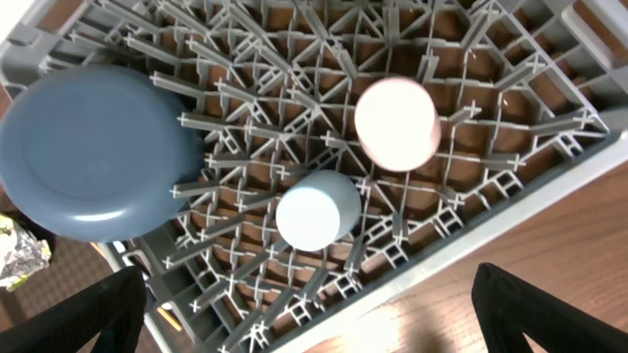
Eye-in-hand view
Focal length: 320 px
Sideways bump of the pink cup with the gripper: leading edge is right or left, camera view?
right
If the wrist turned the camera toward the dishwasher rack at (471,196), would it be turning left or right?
right
